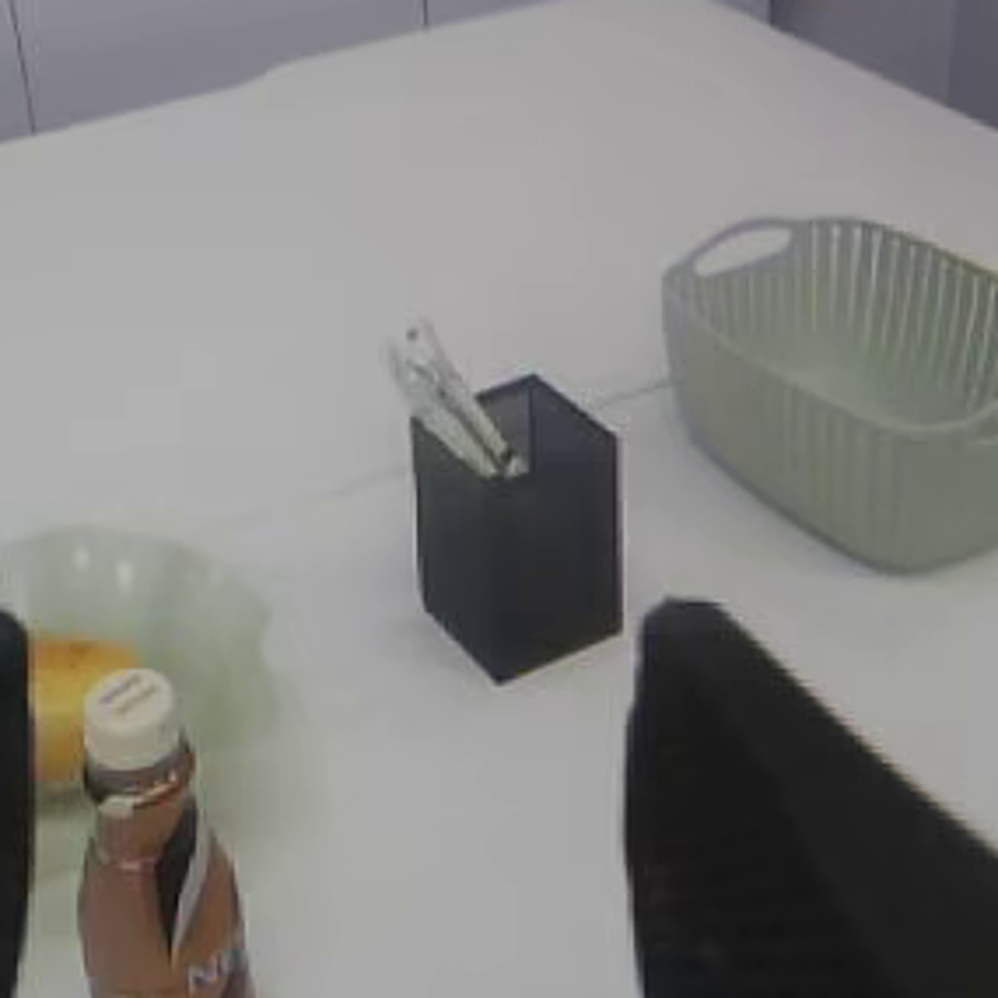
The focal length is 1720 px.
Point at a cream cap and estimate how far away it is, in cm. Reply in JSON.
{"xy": [131, 719], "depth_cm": 54.3}
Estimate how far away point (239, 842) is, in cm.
69.7
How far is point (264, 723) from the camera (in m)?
0.731
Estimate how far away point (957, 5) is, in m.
1.473
